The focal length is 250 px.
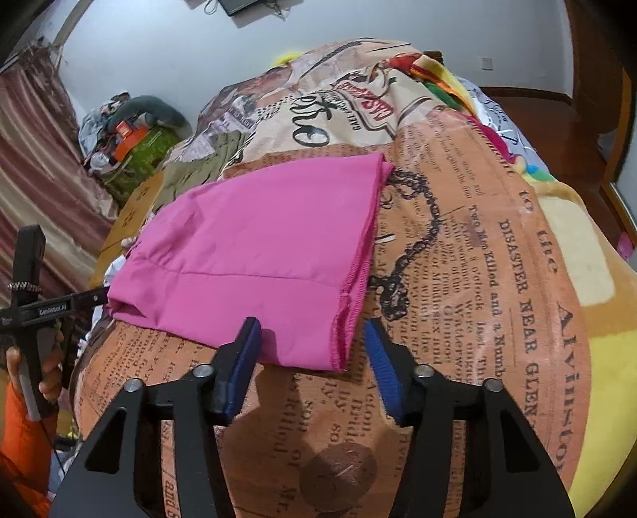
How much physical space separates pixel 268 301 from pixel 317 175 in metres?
0.14

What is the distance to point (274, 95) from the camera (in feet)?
1.92

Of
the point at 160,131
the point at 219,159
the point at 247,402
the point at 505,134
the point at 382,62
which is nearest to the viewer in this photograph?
the point at 247,402

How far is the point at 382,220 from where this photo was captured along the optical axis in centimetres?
20.1

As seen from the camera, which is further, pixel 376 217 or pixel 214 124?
pixel 214 124

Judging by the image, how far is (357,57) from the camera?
1.436 ft

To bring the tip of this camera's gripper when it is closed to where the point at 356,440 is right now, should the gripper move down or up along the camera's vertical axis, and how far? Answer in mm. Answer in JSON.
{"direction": "down", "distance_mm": 51}

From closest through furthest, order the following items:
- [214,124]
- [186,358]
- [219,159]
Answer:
[186,358], [219,159], [214,124]

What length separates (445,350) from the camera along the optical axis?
140 mm

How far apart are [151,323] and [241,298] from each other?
0.279ft

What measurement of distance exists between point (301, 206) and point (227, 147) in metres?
0.36

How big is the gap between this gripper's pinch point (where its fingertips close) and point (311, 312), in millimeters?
11

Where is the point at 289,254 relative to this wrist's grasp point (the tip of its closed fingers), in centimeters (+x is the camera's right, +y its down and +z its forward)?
(-1.6, -4.4, 3.9)

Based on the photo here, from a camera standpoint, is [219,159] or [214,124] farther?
[214,124]

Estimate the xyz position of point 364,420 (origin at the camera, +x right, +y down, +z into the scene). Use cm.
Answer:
(2.7, 8.0, 10.6)

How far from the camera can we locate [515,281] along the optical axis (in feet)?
0.44

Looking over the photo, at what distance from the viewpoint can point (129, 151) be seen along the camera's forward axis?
1135 mm

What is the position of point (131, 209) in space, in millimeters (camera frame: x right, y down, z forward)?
(-700, -212, 753)

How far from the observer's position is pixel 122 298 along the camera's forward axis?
6.67 inches

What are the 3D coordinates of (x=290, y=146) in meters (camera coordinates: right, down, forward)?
(-0.031, -0.175, 0.335)

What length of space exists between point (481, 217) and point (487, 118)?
0.23 metres

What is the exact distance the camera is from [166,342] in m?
0.14

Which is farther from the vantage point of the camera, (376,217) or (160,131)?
(160,131)

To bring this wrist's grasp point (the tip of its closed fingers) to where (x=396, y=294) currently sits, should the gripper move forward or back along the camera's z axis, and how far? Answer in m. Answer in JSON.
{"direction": "forward", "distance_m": 0.037}

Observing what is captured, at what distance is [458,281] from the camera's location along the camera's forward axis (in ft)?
0.53

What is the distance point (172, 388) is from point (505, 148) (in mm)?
354

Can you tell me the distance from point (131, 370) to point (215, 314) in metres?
0.08
